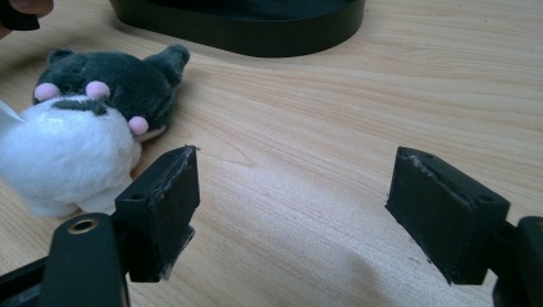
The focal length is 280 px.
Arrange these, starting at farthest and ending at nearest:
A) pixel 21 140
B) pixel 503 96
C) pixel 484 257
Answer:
1. pixel 503 96
2. pixel 21 140
3. pixel 484 257

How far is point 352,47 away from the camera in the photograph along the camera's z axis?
0.227 meters

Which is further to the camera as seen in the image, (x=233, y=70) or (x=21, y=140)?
(x=233, y=70)

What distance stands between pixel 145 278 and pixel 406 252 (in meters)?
0.103

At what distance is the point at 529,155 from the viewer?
14.4 cm

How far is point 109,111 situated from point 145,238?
91 millimetres

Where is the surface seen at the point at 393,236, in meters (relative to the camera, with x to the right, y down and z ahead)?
(0.055, 0.037, 0.123)

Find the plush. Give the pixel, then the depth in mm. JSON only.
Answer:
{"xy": [82, 128], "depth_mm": 116}

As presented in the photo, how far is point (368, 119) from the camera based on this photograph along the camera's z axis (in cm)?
17.2

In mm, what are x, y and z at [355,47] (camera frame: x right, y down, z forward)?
(69, -86, 226)

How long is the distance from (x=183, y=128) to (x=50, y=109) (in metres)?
0.073

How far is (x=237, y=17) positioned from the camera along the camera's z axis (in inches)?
10.91

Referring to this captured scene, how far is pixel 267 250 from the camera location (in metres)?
0.124

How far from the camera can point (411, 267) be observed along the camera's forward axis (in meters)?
0.114

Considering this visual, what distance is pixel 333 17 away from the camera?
21.0cm

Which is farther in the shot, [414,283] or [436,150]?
[436,150]

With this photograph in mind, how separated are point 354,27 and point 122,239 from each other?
0.237m

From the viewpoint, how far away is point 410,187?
0.084m
